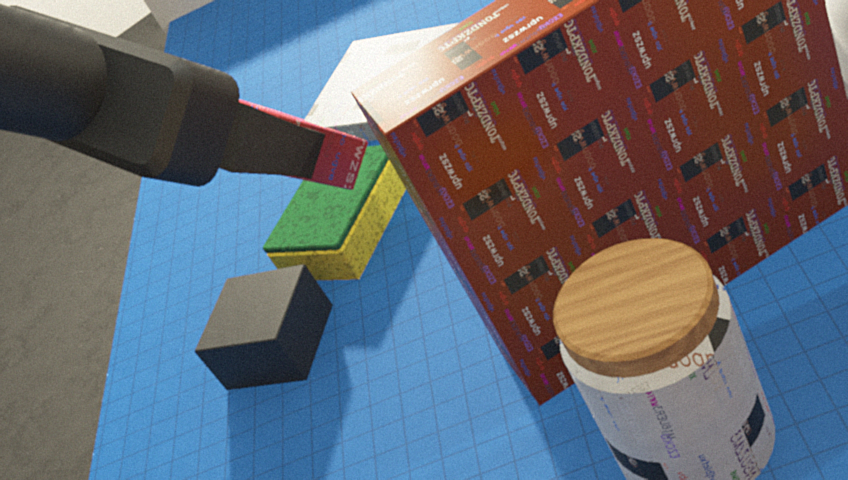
Between the jar seen at x=664, y=364 and point x=113, y=330, the one that lies farther from the camera is point x=113, y=330.
The camera sees the box seen at x=265, y=328 at a depth of 703 millimetres.
The z-distance from the camera to the sponge seen at x=337, y=222 is 766 millimetres.
In this image, the depth of point x=661, y=98 is roughly 541 millimetres.
In this photo, of point x=747, y=453 and point x=217, y=328, the more distant one is point x=217, y=328.
